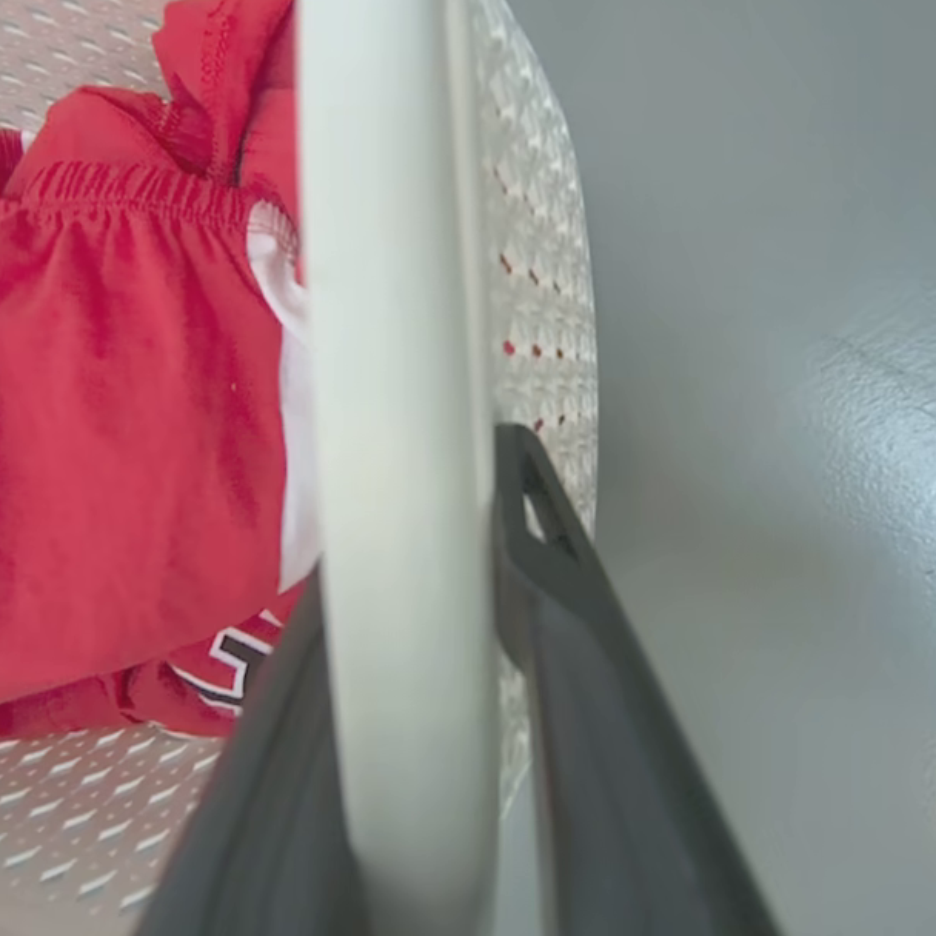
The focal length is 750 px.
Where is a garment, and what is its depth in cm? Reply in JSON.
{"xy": [33, 514], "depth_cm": 15.4}
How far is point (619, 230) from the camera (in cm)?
18.9
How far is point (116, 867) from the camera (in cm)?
17.5
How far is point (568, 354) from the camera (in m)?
0.15
